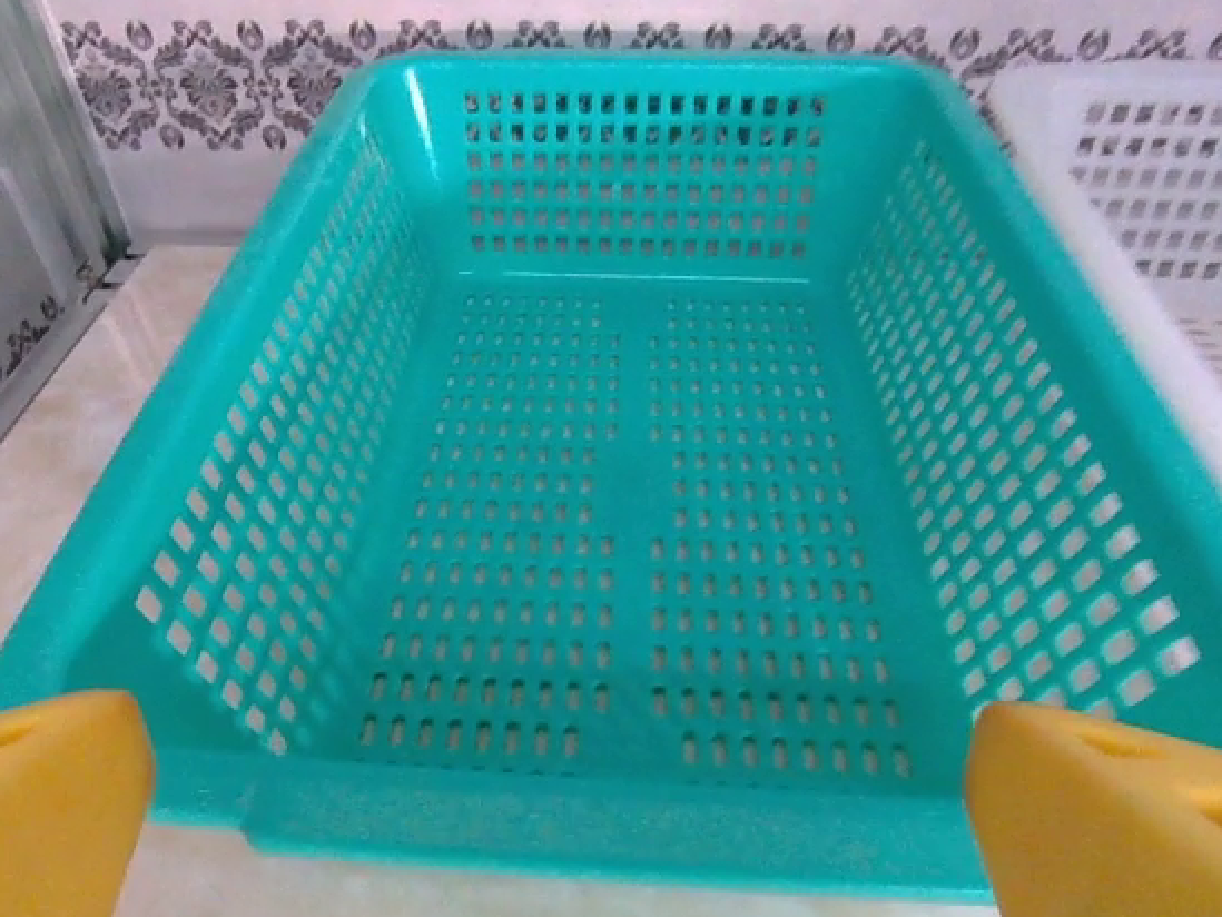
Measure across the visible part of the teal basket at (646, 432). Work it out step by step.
Physical size ≈ 26.1 cm
Edges: (132, 431), (1218, 496)
Size in the image = sqrt((1218 - 132)^2 + (496 - 431)^2) = 1088 px
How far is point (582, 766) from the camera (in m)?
0.26
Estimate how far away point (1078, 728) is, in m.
0.08
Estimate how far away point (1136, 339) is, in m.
0.24
